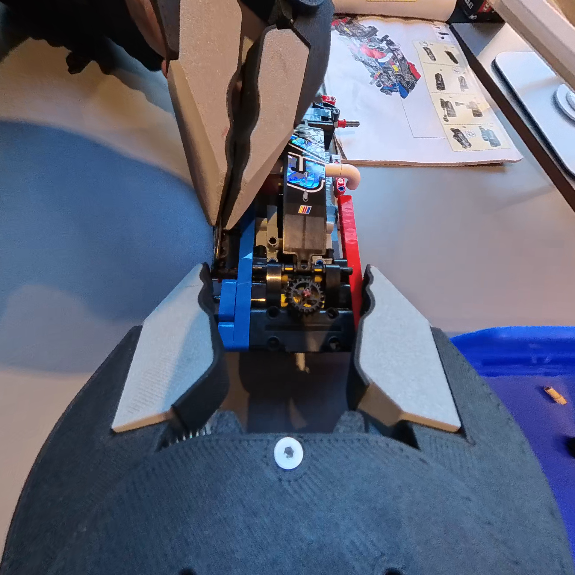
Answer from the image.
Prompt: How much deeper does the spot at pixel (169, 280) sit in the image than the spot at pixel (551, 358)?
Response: 2.7 inches.

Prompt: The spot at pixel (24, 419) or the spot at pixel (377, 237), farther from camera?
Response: The spot at pixel (377, 237).

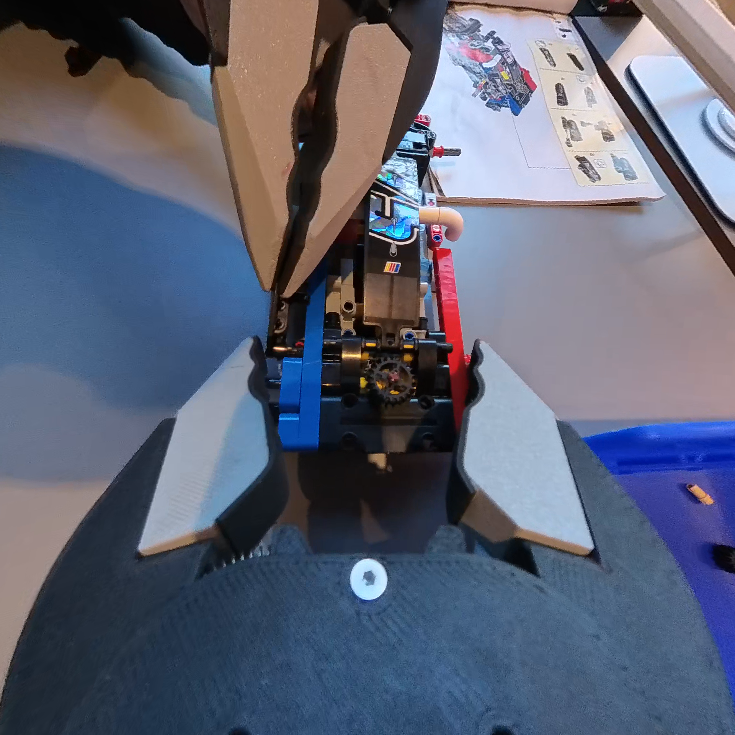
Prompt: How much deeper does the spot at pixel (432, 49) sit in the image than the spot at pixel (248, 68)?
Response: 1.2 inches.

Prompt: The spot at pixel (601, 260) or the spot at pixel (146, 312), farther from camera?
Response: The spot at pixel (601, 260).

